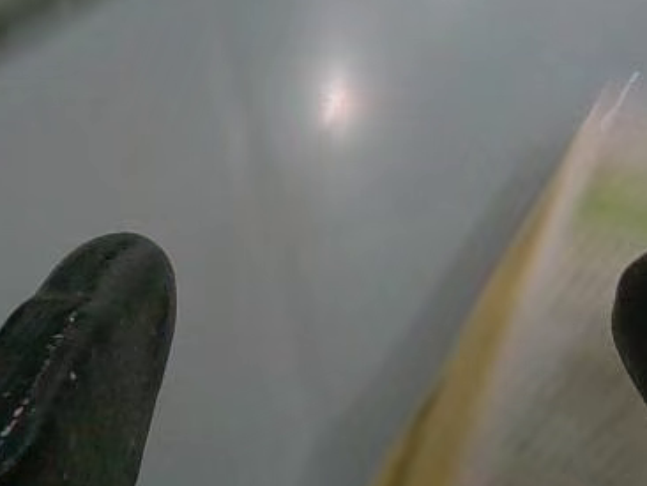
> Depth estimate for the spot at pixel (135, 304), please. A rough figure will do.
approximately 9cm
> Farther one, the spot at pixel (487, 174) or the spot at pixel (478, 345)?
the spot at pixel (487, 174)
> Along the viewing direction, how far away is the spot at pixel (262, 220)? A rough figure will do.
approximately 17cm
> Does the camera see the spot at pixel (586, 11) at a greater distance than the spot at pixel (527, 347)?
yes
